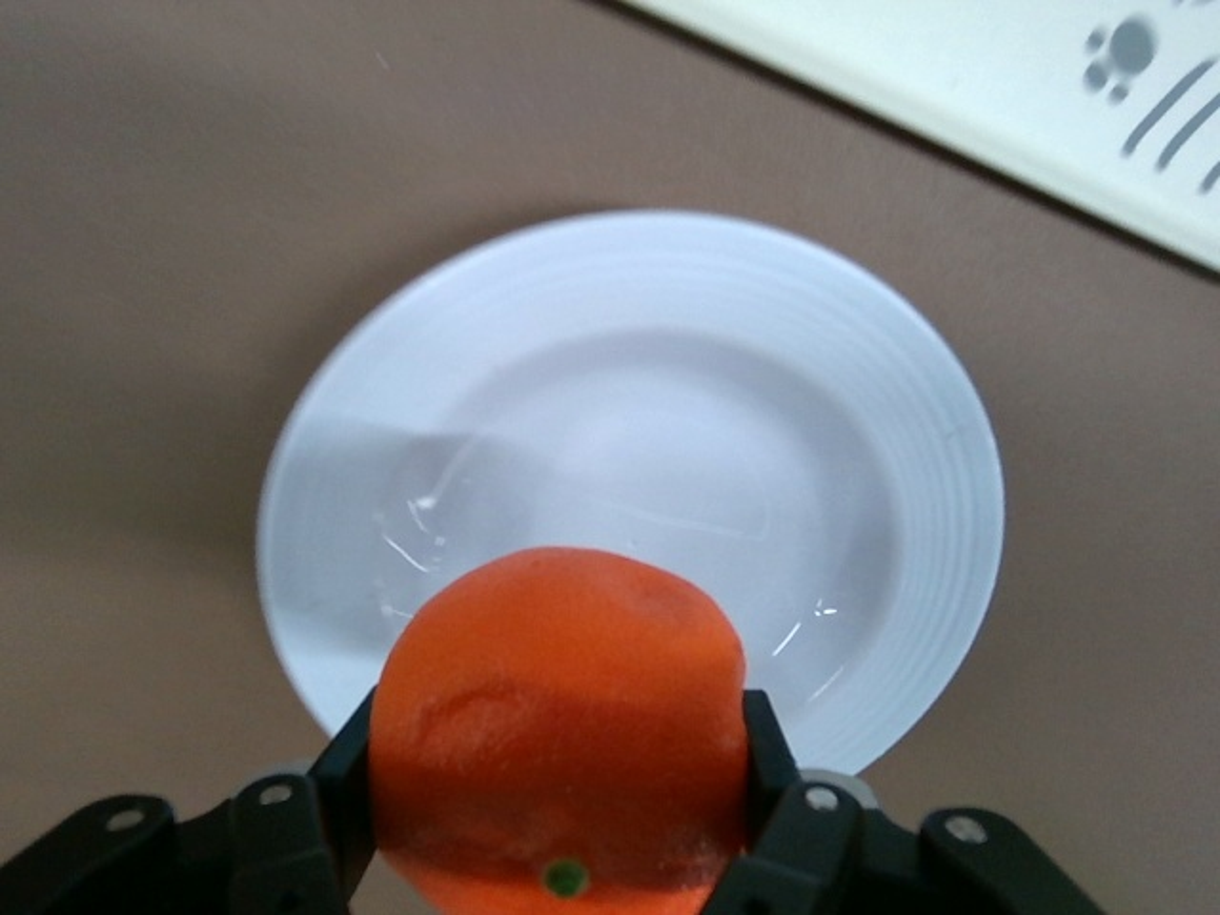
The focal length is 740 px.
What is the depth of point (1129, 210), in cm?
21.0
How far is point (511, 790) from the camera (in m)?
0.12
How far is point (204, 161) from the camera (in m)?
0.19
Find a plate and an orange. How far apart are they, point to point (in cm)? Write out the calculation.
Plate: pixel (692, 395), depth ≈ 21.7 cm
Orange: pixel (557, 732), depth ≈ 12.0 cm
Difference across the image ≈ 7.2 cm
Depth difference = 21.7 − 12.0 = 9.7 cm
Straight-line distance = √(difference across the image² + depth difference²) = √(7.2² + 9.7²) = 12.1 cm
